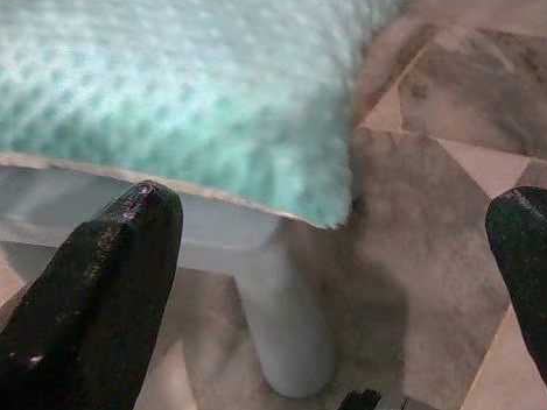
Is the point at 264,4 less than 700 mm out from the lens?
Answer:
Yes.
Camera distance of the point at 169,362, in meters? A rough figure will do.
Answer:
0.62 m.
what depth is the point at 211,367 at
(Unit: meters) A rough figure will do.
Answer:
0.61 m.
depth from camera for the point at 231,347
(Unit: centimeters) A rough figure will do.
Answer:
61 cm.
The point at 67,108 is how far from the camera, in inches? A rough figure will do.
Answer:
13 in.
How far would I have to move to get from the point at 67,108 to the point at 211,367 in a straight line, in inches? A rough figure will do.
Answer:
15 in.
